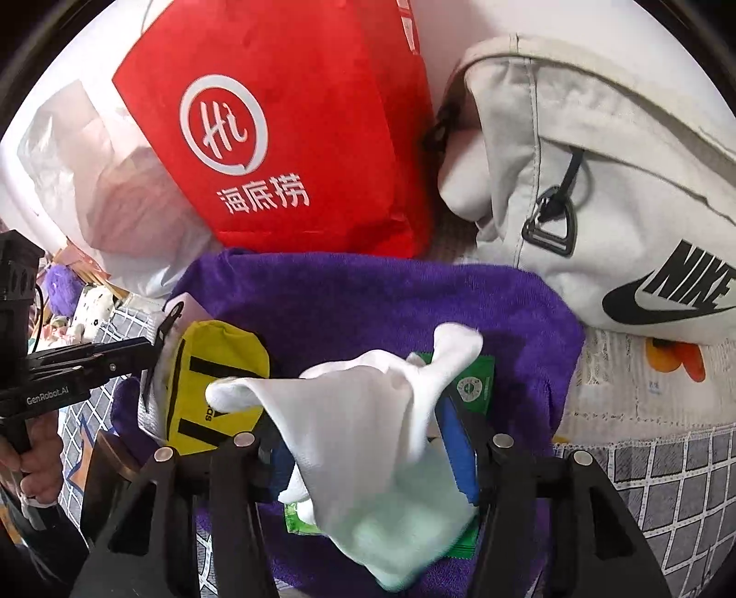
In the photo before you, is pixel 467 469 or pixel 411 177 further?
pixel 411 177

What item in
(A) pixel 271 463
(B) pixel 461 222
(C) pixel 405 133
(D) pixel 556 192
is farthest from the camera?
(B) pixel 461 222

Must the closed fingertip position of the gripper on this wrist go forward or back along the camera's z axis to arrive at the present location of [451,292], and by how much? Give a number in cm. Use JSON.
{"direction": "forward", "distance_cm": 5.3}

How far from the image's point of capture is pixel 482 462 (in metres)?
0.068

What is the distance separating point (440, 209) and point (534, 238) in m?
0.105

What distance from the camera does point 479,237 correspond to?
0.214 metres

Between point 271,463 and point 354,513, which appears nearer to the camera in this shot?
point 271,463

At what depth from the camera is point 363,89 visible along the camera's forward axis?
11.2 cm

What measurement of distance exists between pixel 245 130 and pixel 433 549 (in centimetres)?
25.7

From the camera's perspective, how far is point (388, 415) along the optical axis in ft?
0.364

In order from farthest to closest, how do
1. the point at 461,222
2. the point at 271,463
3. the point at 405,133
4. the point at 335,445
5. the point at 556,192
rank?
1. the point at 461,222
2. the point at 405,133
3. the point at 556,192
4. the point at 335,445
5. the point at 271,463

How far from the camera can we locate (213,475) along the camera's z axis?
2.23 inches

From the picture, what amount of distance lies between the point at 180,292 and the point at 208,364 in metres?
0.138

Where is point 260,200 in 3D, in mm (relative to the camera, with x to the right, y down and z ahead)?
(-89, -88, 198)

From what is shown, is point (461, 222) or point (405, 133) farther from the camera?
point (461, 222)

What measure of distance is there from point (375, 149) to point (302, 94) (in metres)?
0.054

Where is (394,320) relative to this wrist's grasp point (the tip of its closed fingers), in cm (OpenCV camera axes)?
(1.4, -3.1, 7.3)

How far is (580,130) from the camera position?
8.9 cm

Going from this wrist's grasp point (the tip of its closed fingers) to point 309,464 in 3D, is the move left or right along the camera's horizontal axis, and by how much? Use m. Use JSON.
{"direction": "left", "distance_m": 0.023}

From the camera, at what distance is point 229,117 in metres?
0.135

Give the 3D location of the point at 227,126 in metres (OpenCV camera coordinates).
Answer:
(-0.098, -0.126, 0.141)

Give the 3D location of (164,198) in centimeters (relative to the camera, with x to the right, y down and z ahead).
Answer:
(-23.7, -13.0, 23.7)

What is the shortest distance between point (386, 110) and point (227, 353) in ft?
0.581

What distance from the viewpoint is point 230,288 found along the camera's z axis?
255mm

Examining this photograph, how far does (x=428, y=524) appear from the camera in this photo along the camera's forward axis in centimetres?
9.9

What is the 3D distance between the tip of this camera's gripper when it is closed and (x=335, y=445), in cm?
3.9

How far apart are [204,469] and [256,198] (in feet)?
0.638
